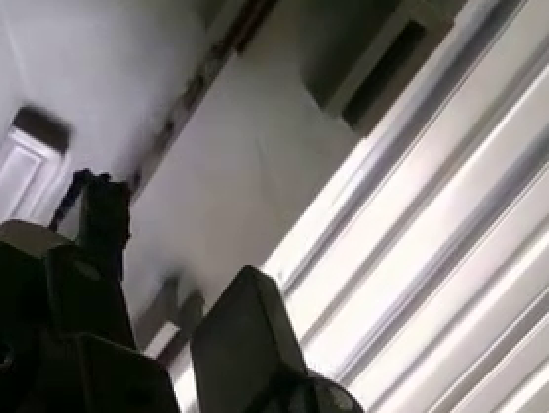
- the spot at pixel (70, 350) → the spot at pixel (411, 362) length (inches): 8.3
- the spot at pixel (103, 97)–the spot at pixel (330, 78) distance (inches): 2.5
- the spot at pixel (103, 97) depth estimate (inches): 8.7
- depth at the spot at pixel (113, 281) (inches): 4.5
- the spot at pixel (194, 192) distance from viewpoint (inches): 9.3
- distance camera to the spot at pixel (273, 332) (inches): 5.1
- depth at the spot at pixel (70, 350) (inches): 3.5
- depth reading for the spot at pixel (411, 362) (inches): 11.2
